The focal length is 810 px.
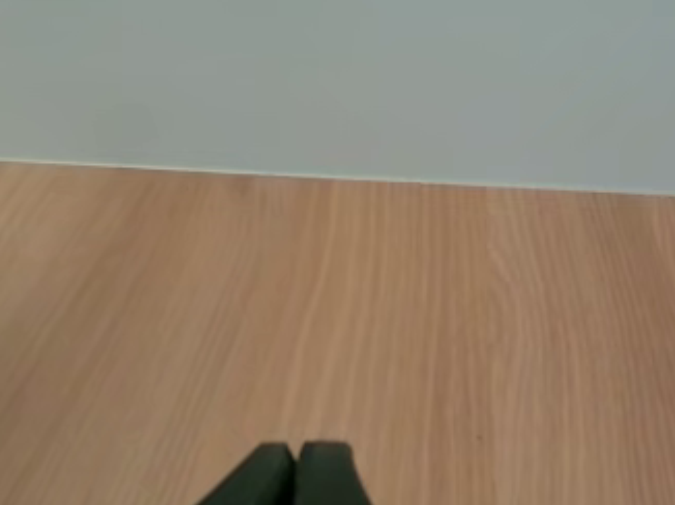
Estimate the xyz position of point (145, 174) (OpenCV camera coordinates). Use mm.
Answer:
(-104, -42, 447)

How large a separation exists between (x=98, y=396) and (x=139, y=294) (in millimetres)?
62

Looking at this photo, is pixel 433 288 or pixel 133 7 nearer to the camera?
pixel 433 288

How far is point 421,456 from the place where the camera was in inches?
10.99

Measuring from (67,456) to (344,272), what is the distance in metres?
0.143

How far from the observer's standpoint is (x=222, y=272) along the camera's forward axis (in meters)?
0.371

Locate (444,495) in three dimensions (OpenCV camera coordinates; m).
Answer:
(0.036, 0.081, 0.265)

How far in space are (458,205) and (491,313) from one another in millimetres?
88

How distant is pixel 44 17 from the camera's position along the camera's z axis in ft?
1.346

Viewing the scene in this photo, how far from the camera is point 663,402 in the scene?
0.973 ft

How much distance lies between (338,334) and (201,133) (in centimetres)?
15.9

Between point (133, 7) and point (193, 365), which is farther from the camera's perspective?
point (133, 7)

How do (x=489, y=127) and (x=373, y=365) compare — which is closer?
(x=373, y=365)

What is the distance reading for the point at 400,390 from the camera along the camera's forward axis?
30.6cm

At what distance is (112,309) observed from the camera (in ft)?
1.153

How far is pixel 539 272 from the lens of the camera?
36.5 cm

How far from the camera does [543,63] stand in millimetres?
388

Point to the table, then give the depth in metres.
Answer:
(655, 354), 0.318 metres
